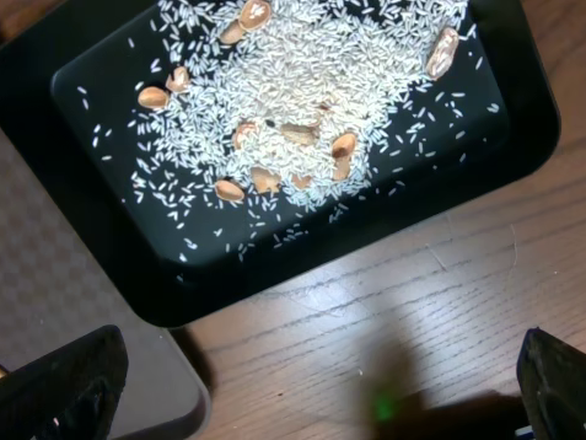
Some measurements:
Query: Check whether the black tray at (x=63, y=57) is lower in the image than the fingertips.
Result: no
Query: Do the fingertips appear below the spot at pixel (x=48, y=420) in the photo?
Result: no
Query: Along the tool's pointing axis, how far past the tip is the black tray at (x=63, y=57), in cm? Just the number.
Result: 18
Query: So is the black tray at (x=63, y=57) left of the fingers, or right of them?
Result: left
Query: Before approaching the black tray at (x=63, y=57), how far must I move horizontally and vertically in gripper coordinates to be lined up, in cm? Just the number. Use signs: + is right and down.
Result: (-15, -6)
